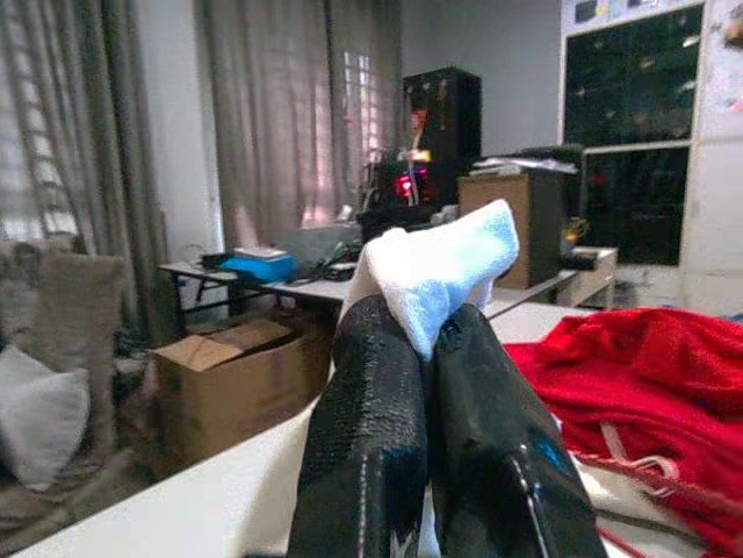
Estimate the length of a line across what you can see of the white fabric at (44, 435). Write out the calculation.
Real size ≈ 26.5 cm
Edges: (44, 366), (44, 488)
Size in the image = 488 - 366 = 122 px
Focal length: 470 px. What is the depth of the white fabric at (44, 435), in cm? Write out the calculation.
Distance from the camera = focal length * real size / size in the image = 470 * 26.5 / 122 = 102.1 cm
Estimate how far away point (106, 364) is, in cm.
107.0
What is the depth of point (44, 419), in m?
0.952
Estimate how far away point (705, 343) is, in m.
0.518
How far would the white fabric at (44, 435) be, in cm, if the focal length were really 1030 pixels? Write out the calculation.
Distance from the camera = focal length * real size / size in the image = 1030 * 26.5 / 122 = 223.7 cm
